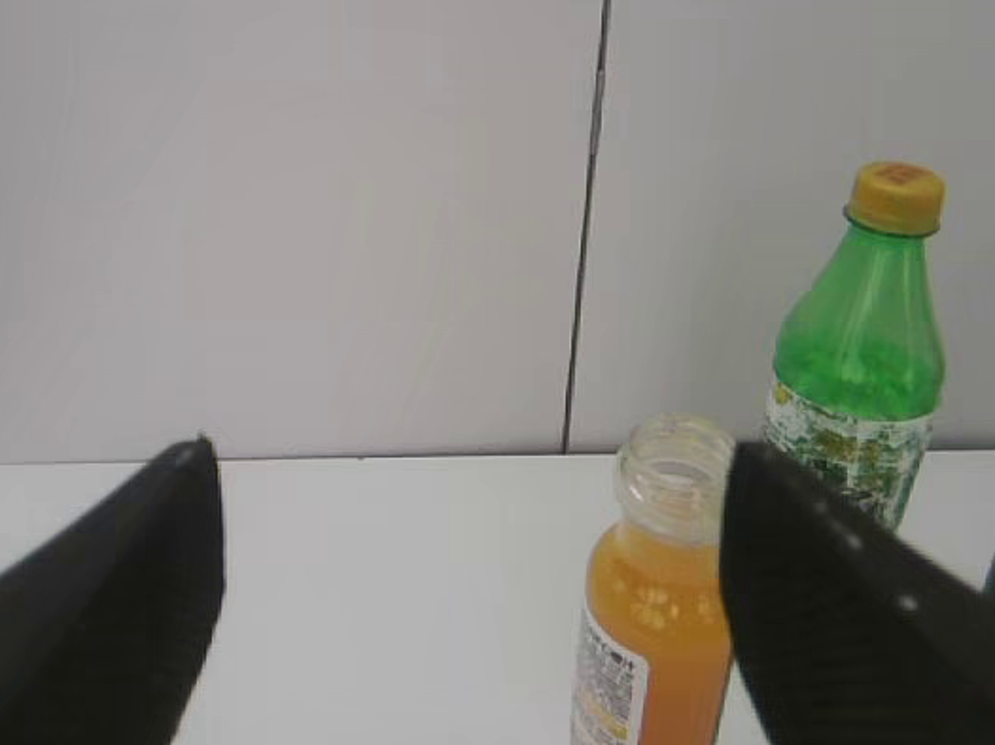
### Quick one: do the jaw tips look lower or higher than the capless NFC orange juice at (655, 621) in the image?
higher

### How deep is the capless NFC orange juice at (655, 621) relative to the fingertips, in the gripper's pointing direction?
approximately 134 mm

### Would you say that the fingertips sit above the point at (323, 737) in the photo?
yes

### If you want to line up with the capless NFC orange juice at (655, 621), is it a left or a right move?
right

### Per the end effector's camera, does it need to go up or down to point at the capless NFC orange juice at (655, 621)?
down

